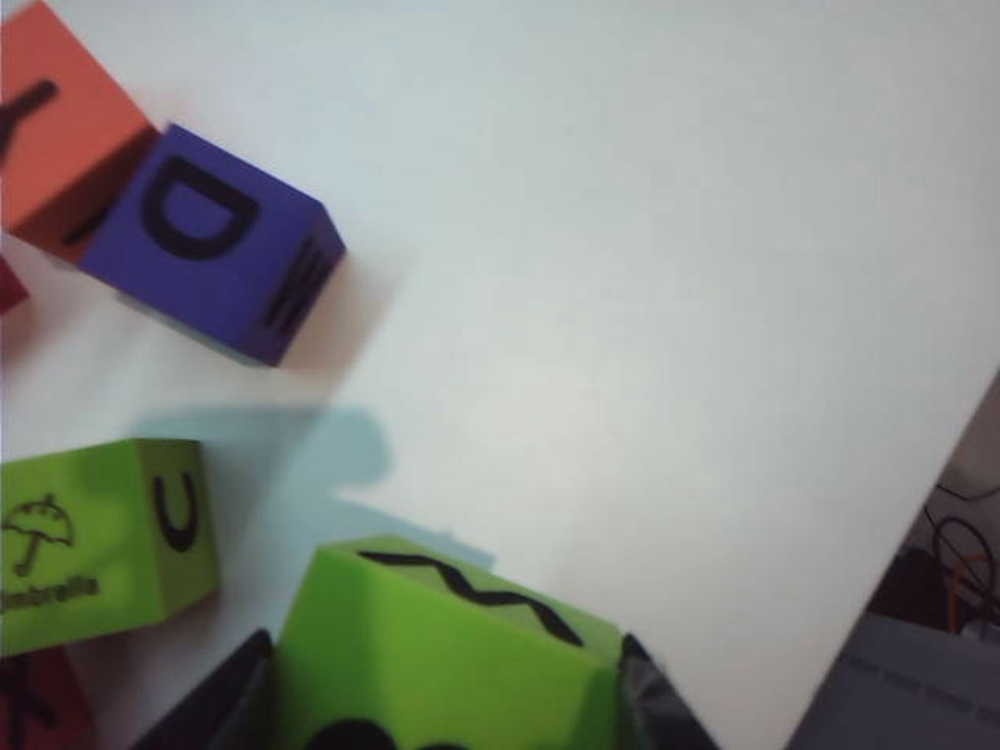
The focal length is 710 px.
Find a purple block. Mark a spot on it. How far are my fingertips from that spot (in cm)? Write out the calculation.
Where the fingertips would meet: pixel (443, 661), depth: about 9.5 cm
Purple block: pixel (210, 241), depth: about 20.1 cm
Ahead = object depth - fingertip depth = 20.1 - 9.5 = 10.6 cm
Right of the fingertips: about -7.6 cm
Down from the fingertips: about -7.6 cm
Total distance = sqrt(ahead^2 + right^2 + down^2) = sqrt(10.6^2 + (-7.6)^2 + (-7.6)^2) = 15.1 cm
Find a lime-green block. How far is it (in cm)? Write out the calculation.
Pixel: (110, 546)
Edges: (80, 448), (114, 630)
Apparent size = sqrt((114 - 80)^2 + (630 - 448)^2) = 185 px
Real size: about 4.9 cm
Depth = focal length * real size / apparent size = 710 * 4.9 / 185 = 18.8 cm
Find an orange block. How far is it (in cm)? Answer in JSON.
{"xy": [74, 133], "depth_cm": 20.0}
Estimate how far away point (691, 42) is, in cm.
27.4
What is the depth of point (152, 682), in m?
0.23
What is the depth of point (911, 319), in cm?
27.2
